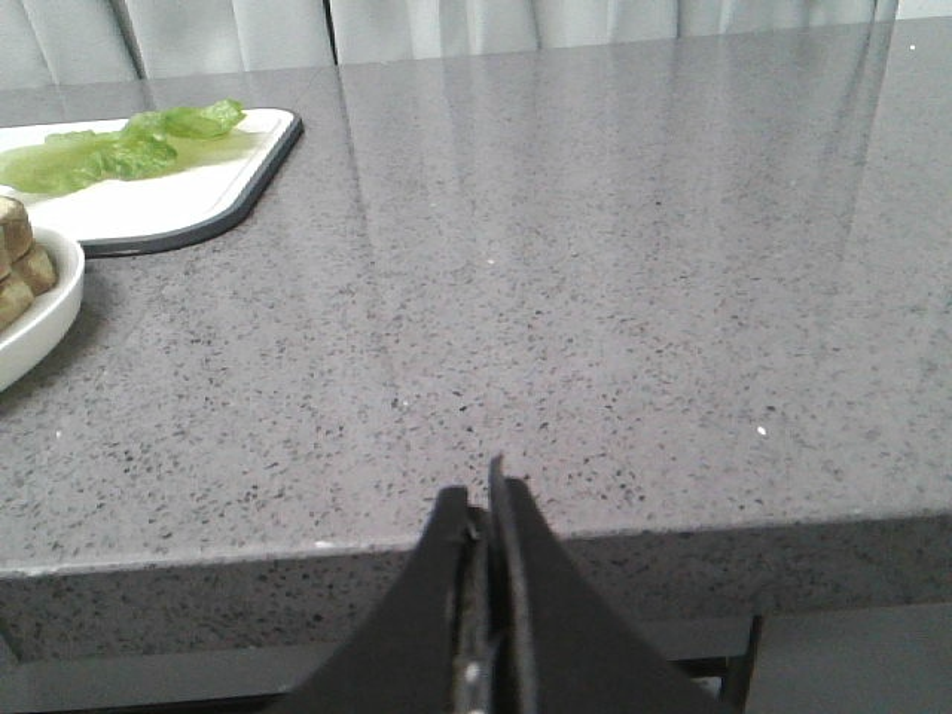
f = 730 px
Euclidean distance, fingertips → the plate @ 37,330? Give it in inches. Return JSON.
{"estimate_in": 9.0}
